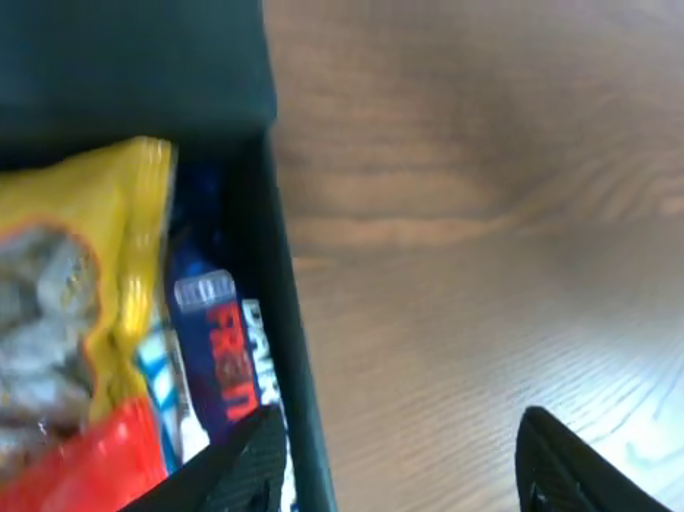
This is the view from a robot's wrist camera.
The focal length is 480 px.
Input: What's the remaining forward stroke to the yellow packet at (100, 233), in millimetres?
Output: 45 millimetres
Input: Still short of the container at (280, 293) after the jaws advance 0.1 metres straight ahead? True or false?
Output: False
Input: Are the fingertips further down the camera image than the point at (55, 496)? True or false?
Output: False
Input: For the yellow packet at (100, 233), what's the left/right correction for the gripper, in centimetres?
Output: 7.8 centimetres to the left
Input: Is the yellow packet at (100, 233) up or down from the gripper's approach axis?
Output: Up
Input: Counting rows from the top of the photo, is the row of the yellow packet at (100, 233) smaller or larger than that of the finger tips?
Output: Smaller
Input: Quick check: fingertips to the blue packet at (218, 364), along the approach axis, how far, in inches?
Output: 1.5 inches
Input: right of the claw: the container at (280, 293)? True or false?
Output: False
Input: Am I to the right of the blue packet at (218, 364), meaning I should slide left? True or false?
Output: True
